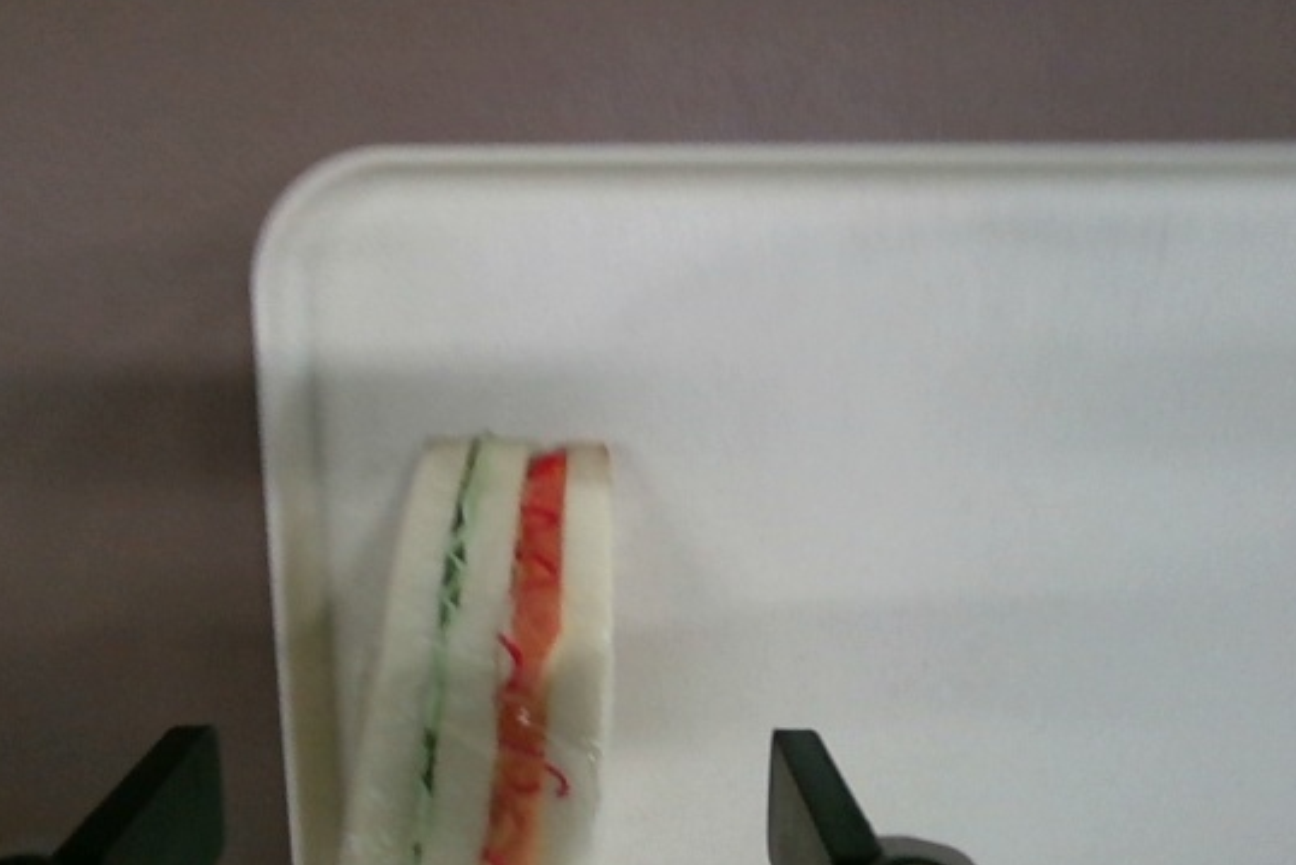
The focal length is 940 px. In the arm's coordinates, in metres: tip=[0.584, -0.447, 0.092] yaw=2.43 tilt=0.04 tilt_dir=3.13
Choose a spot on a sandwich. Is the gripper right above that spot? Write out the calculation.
Sandwich: pixel (482, 724)
Going straight down, the gripper lands at: (508, 676)
Gap right in the picture ≈ -0.005 m
Gap up in the picture ≈ -0.008 m
Picture right, in the arm's axes = (cos(yaw), sin(yaw)) = (cos(2.43), sin(2.43)) = (-0.757, 0.653)
Picture up, in the arm's axes = (-sin(yaw), cos(yaw)) = (-0.653, -0.757)
Move = gap right × picture right + gap up × picture up = -0.005 × (-0.757, 0.653) + (-0.008) × (-0.653, -0.757) = (0.009, 0.003) m
Goal = tip + move = (0.584, -0.447) + (0.009, 0.003) = (0.593, -0.444) m
Distance to move = √(0.009² + 0.003²) = 0.009 m
Lined up (within 0.02 m)? 0.009 < 0.02, so yes
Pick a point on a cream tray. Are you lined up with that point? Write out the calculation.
Cream tray: pixel (952, 459)
Going straight down, the gripper lands at: (508, 676)
Gap right in the picture ≈ 0.118 m
Gap up in the picture ≈ 0.035 m
Picture right, in the arm's axes = (cos(yaw), sin(yaw)) = (cos(2.43), sin(2.43)) = (-0.757, 0.653)
Picture up, in the arm's axes = (-sin(yaw), cos(yaw)) = (-0.653, -0.757)
Move = gap right × picture right + gap up × picture up = 0.118 × (-0.757, 0.653) + 0.035 × (-0.653, -0.757) = (-0.112, 0.051) m
Goal = tip + move = (0.584, -0.447) + (-0.112, 0.051) = (0.472, -0.396) m
Distance to move = √((-0.112)² + 0.051²) = 0.123 m
Lined up (within 0.02 m)? 0.123 ≥ 0.02, so no
